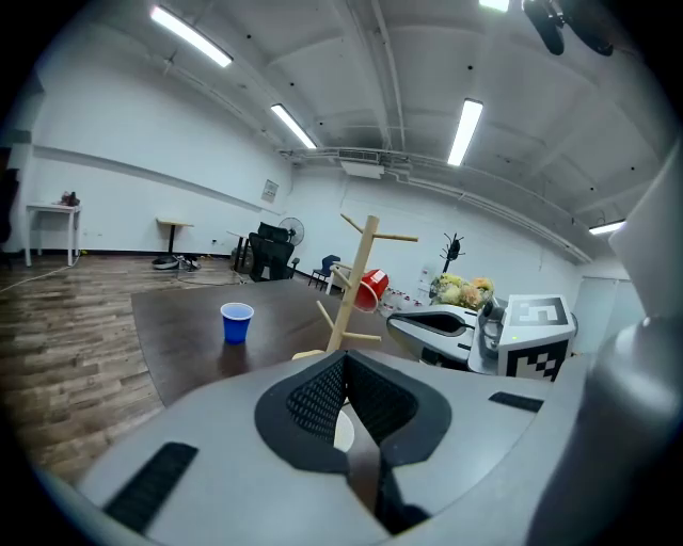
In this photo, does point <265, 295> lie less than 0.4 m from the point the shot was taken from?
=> No.
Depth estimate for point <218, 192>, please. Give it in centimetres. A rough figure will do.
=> 261 cm.
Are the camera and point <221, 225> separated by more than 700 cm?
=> No.
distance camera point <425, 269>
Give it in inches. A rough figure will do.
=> 121 in.
